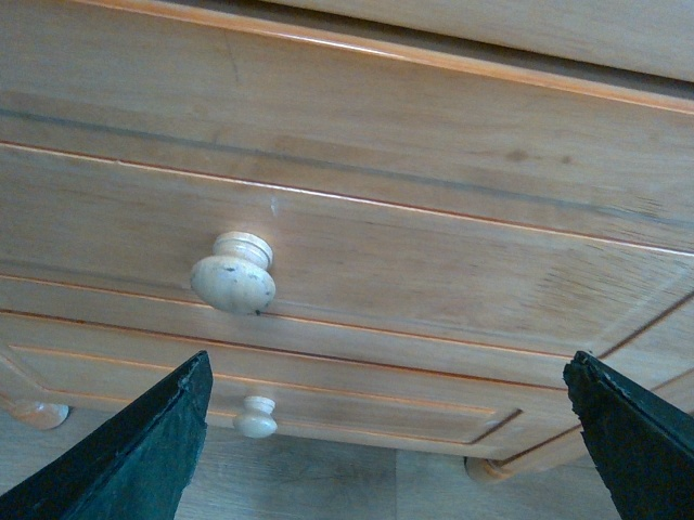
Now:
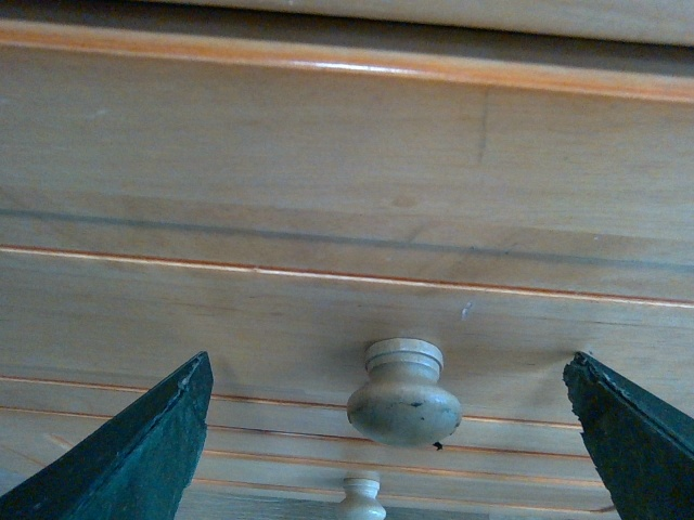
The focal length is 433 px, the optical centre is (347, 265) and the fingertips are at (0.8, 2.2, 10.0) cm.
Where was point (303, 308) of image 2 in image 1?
[158, 199]
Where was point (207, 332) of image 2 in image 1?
[93, 219]
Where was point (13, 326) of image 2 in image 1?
out of view
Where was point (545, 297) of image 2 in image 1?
[325, 197]
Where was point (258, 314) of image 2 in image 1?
[128, 203]
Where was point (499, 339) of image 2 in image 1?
[308, 236]
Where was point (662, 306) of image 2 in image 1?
[405, 209]
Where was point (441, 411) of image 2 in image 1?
[250, 277]
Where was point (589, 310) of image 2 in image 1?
[358, 211]
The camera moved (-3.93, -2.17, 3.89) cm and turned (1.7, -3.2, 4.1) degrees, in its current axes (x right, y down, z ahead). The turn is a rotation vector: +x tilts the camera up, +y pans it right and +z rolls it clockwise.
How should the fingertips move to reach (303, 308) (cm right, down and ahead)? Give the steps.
In image 1: (158, 199)
Lens distortion: small
With the camera's turn undone = (158, 199) rotated by (-1.7, 3.2, -4.1) degrees = (183, 226)
Disparity in x = 183 − 303 = -120 px
Pixels from centre = 183 − 347 = -164 px
Depth = (focal length × move right − pixels from centre × move ahead) / disparity = (433 × (-3.93) − (-164) × 3.89) / (-120) = (-1701.69 − (-637.96)) / (-120) = -1063.73 / (-120) = 8.9 cm
Right of the camera = (x − centre x) × depth / focal length = (303 − 347) × 8.9 / 433 = -0.9 cm
Down from the camera = (y − centre y) × depth / focal length = (308 − 265) × 8.9 / 433 = 0.9 cm
Offset = (right, down, depth) − fingertips = (-0.9, 0.9, 8.9) − (0.8, 2.2, 10.0) = (-1.7, -1.3, -1.1) cm
Is that point where the fingertips would close? maybe
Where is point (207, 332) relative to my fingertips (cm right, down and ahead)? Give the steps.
In image 1: (93, 219)
Lens distortion: small
With the camera's turn undone = (93, 219) rotated by (-1.7, 3.2, -4.1) degrees = (123, 250)
Disparity in x = 123 − 207 = -84 px
Pixels from centre = 123 − 347 = -224 px
Depth = (focal length × move right − pixels from centre × move ahead) / disparity = (433 × (-3.93) − (-224) × 3.89) / (-84) = (-1701.69 − (-871.36)) / (-84) = -830.33 / (-84) = 9.9 cm
Right of the camera = (x − centre x) × depth / focal length = (207 − 347) × 9.9 / 433 = -3.2 cm
Down from the camera = (y − centre y) × depth / focal length = (332 − 265) × 9.9 / 433 = 1.5 cm
Offset = (right, down, depth) − fingertips = (-3.2, 1.5, 9.9) − (0.8, 2.2, 10.0) = (-4.0, -0.7, -0.1) cm
Is that point where the fingertips would close? maybe
